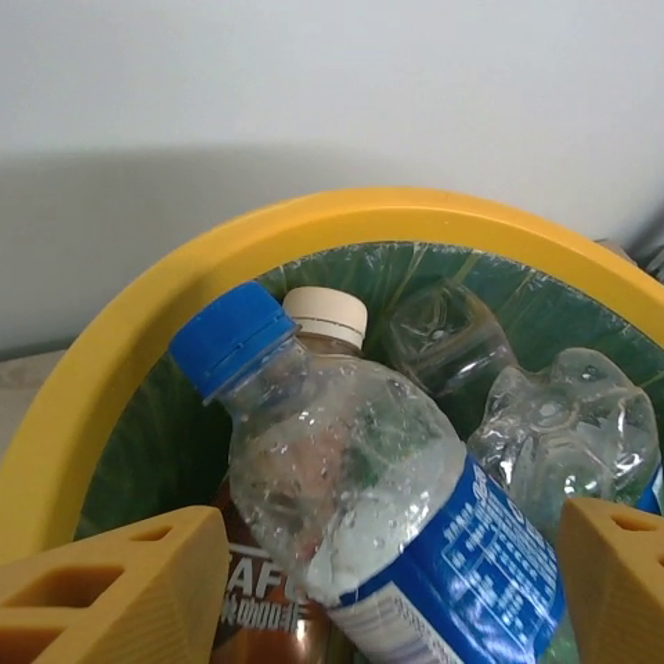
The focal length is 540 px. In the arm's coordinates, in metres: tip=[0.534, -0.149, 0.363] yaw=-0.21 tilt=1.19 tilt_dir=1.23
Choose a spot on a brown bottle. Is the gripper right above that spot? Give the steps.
Brown bottle: at (270, 625)
Where the gripper would land: (338, 582)
Error right in the image ≈ -0.010 m
Error up in the image ≈ -0.003 m
Image right, in the arm's axes = (cos(yaw), sin(yaw)) = (cos(-0.21), sin(-0.21)) = (0.978, -0.208)
Image up, in the arm's axes = (-sin(yaw), cos(yaw)) = (0.208, 0.978)
Move = error right · image right + error up · image up = -0.010 · (0.978, -0.208) + (-0.003) · (0.208, 0.978) = (-0.010, -0.001) m
Goal = tip + move = (0.534, -0.149) + (-0.010, -0.001) = (0.524, -0.150) m
Length of the move = √((-0.010)² + (-0.001)²) = 0.010 m
Lined up (within 0.02 m)? 0.010 < 0.02, so yes
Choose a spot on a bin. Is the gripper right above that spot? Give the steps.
Bin: at (116, 443)
Where the gripper would land: (338, 582)
Error right in the image ≈ -0.059 m
Error up in the image ≈ 0.037 m
Image right, in the arm's axes = (cos(yaw), sin(yaw)) = (cos(-0.21), sin(-0.21)) = (0.978, -0.208)
Image up, in the arm's axes = (-sin(yaw), cos(yaw)) = (0.208, 0.978)
Move = error right · image right + error up · image up = -0.059 · (0.978, -0.208) + 0.037 · (0.208, 0.978) = (-0.050, 0.048) m
Goal = tip + move = (0.534, -0.149) + (-0.050, 0.048) = (0.484, -0.101) m
Length of the move = √((-0.050)² + 0.048²) = 0.069 m
Lined up (within 0.02 m)? 0.069 ≥ 0.02, so no
